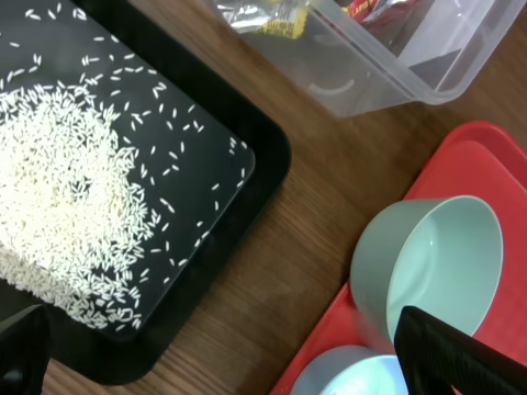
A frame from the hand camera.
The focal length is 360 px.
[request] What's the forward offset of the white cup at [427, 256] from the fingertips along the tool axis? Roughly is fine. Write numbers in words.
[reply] seventeen centimetres
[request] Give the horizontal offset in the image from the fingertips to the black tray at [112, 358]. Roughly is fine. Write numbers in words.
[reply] left seven centimetres
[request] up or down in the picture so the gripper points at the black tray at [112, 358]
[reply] down
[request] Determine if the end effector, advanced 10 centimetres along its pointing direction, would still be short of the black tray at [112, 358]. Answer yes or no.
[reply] no
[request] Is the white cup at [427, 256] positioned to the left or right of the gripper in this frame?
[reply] right
